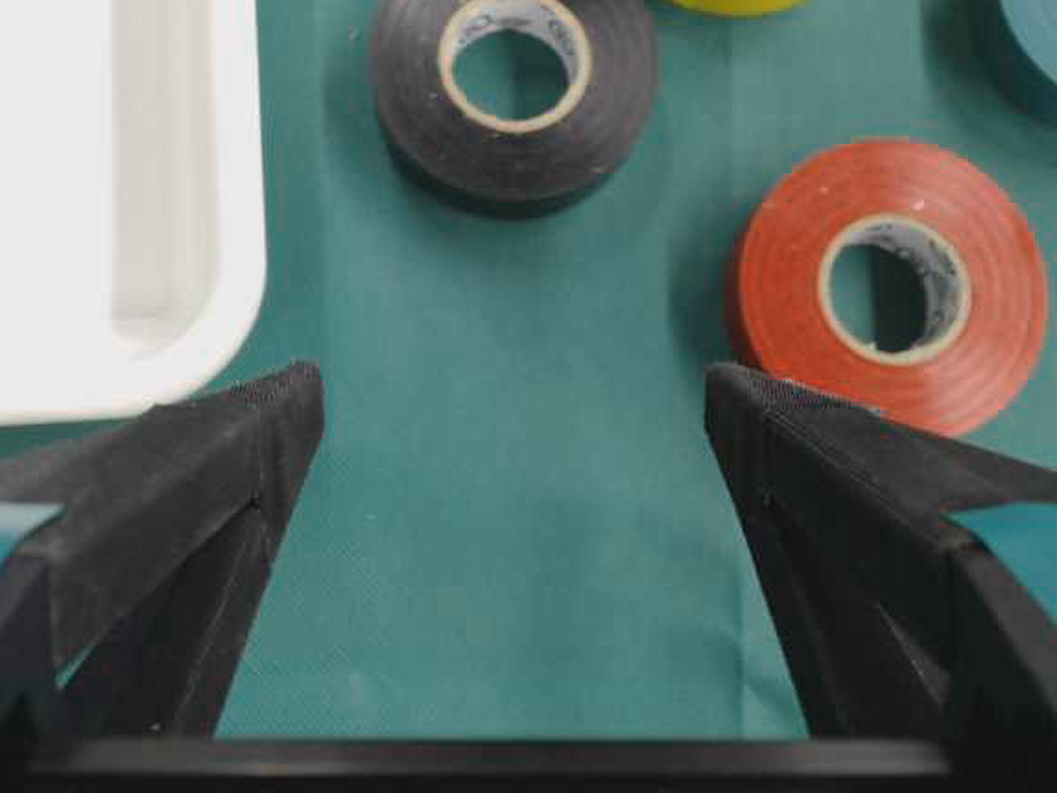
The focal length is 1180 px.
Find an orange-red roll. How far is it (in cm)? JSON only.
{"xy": [908, 198], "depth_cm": 28.2}
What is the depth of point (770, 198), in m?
0.281
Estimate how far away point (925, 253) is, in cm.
28.8
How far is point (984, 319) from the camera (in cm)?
27.7
